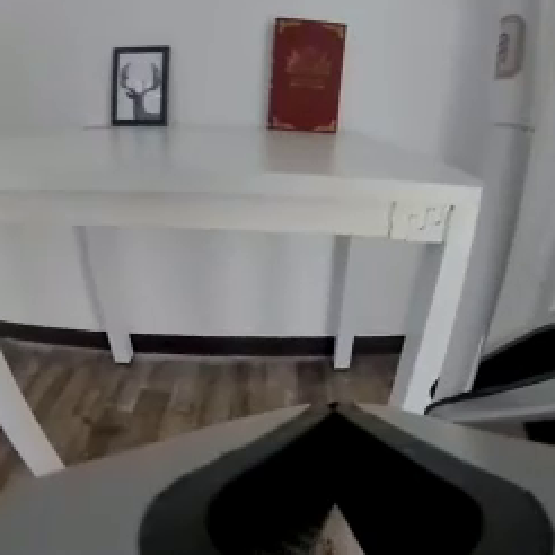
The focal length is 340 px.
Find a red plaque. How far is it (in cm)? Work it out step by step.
Position in the image: (307, 73)
Endpoints: (269, 73), (341, 78)
Span in pixels = sqrt((341 - 269)^2 + (78 - 73)^2) = 72 px
Real span: about 17.8 cm
Distance = focal length * real span / span in pixels = 340 * 17.8 / 72 = 84.1 cm
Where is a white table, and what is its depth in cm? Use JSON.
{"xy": [190, 183], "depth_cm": 31.0}
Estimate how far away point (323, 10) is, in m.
0.770
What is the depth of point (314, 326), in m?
1.098
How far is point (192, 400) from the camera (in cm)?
92.1
